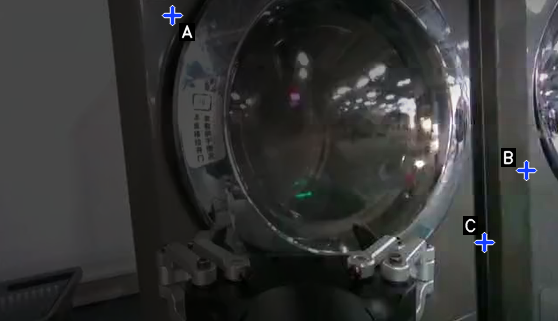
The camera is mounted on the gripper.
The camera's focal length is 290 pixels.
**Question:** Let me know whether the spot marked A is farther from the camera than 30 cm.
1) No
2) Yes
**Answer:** 2

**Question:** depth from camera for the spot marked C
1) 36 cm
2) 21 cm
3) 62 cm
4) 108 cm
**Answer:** 3

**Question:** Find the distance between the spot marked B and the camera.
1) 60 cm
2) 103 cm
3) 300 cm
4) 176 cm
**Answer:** 1

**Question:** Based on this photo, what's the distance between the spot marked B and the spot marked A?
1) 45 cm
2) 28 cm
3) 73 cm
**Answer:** 3

